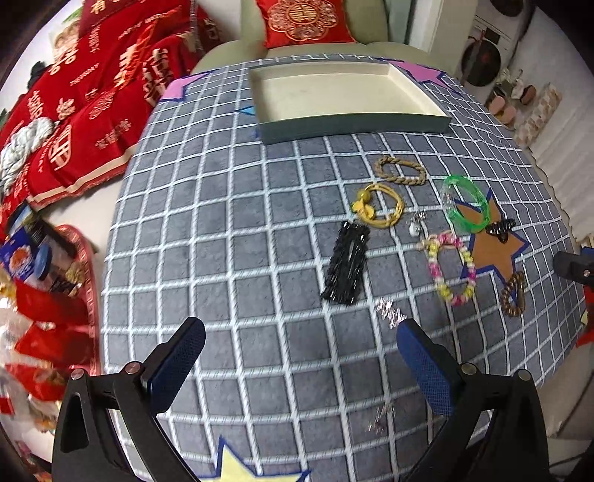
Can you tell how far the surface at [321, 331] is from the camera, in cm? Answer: Around 18.2 cm
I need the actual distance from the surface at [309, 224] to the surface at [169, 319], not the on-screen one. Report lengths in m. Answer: Around 0.164 m
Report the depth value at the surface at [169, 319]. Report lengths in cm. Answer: Around 18.5 cm
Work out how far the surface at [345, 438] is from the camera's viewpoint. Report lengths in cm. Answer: Around 14.4 cm
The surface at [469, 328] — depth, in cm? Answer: Around 17.4 cm
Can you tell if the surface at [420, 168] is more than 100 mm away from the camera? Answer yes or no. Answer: Yes
